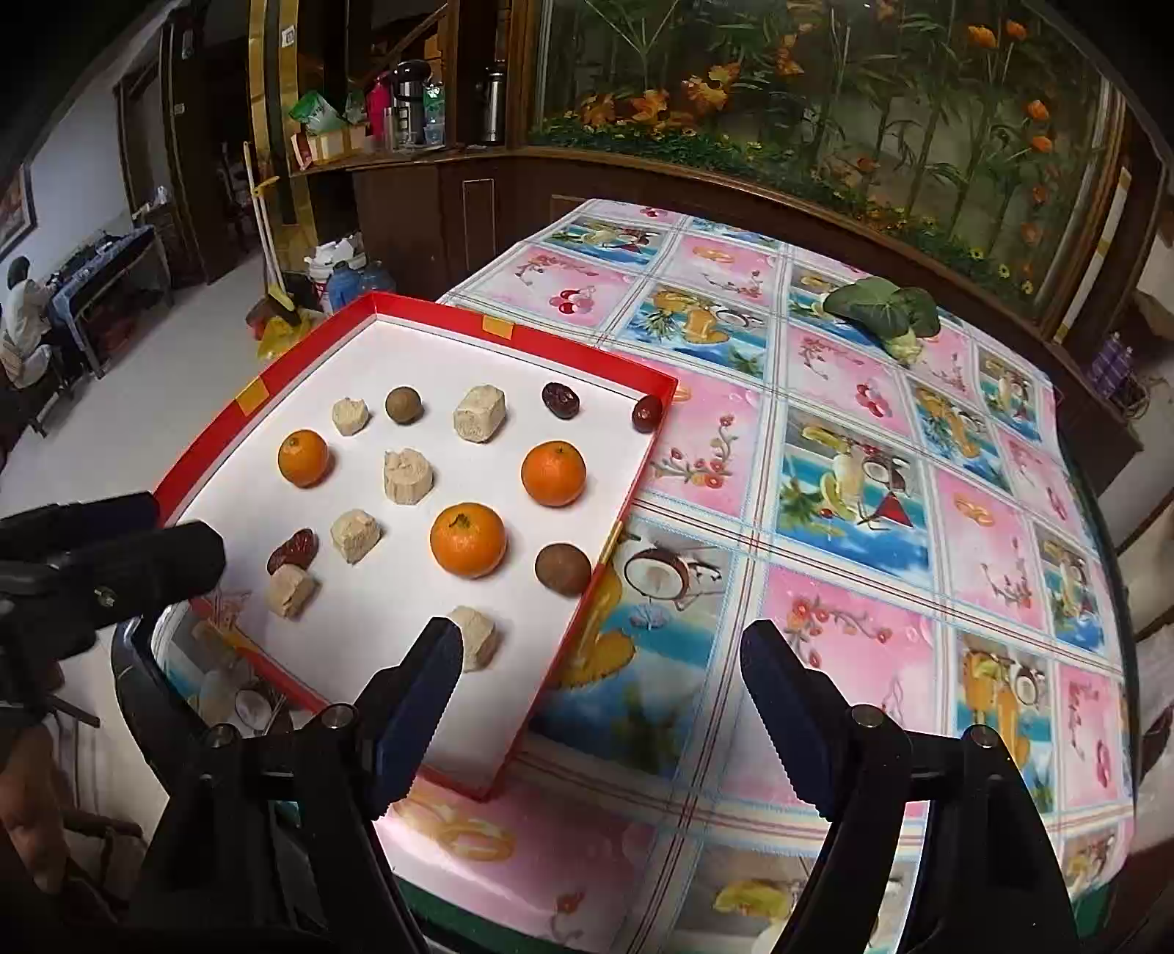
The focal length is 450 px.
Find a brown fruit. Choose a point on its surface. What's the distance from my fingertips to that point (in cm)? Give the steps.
Where the fingertips would meet: pixel (602, 626), depth ≈ 12.9 cm
Brown fruit: pixel (560, 568), depth ≈ 20.6 cm
Ahead = object depth - fingertip depth = 20.6 - 12.9 = 7.7 cm
Right of the fingertips ≈ -1.9 cm
Down from the fingertips ≈ -0.6 cm
Total distance = √(ahead² + right² + down²) = √(7.7² + (-1.9)² + (-0.6)²) = 8.0 cm
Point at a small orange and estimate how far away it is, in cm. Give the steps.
Pixel: (467, 538)
Edge pixels: (456, 505), (480, 576)
Apparent size = √((480 - 456)² + (576 - 505)²) = 75 px
Physical size ≈ 3.4 cm
Distance from the camera = focal length · physical size / apparent size = 450 · 3.4 / 75 = 20.4 cm
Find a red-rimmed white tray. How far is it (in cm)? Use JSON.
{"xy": [365, 614], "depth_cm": 19.4}
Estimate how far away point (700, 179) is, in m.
1.009
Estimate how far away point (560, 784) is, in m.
0.163
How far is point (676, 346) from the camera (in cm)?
36.4
